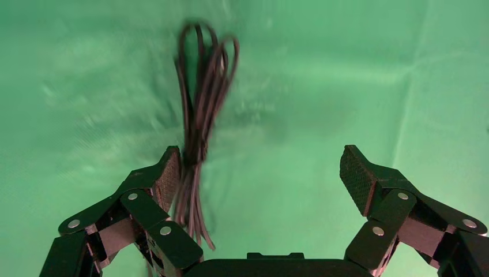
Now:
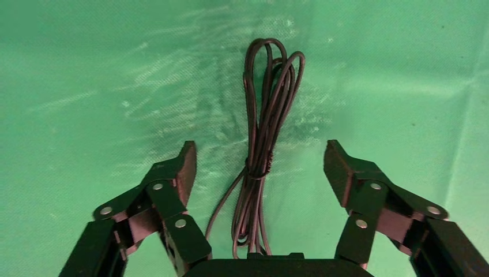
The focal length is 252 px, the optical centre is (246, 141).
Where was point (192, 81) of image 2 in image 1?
[121, 65]
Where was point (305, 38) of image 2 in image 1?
[243, 20]
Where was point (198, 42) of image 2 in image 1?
[125, 23]
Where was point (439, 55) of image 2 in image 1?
[381, 41]
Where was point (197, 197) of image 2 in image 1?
hidden
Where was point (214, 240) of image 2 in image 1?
hidden
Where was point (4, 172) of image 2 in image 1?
out of view
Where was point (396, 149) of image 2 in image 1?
[340, 135]
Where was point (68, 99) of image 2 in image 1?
out of view
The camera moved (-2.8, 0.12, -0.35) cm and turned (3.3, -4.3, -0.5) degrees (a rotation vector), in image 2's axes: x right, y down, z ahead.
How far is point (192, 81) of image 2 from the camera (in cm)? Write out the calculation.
In image 1: (121, 65)
Lens distortion: small
Corrected for the turn = (121, 65) rotated by (-3.3, 4.3, 0.5) degrees = (146, 82)
Parallax in x = 146 − 192 = -46 px
Pixels from centre = 146 − 246 = -100 px
Depth = (focal length × move right − pixels from centre × move ahead) ÷ parallax = (252 × (-2.8) − (-100) × (-0.35)) ÷ (-46) = (-705.6 − 35) ÷ (-46) = -740.6 ÷ (-46) = 16.1 cm
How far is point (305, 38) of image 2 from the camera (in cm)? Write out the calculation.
In image 1: (243, 20)
Lens distortion: small
Corrected for the turn = (243, 20) rotated by (-3.3, 4.3, 0.5) degrees = (263, 37)
Parallax in x = 263 − 305 = -42 px
Pixels from centre = 263 − 246 = 17 px
Depth = (focal length × move right − pixels from centre × move ahead) ÷ parallax = (252 × (-2.8) − 17 × (-0.35)) ÷ (-42) = (-705.6 − (-5.95)) ÷ (-42) = -699.65 ÷ (-42) = 16.7 cm
